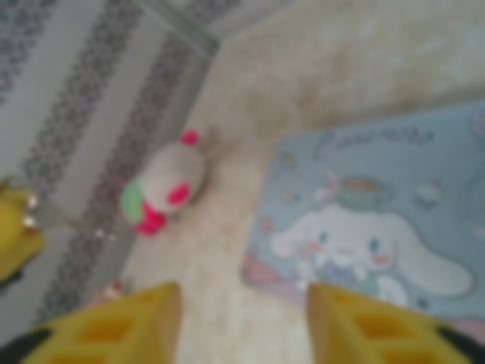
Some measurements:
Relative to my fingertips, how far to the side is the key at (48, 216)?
That's 8.7 cm to the left.
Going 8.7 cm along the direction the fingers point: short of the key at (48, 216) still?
No
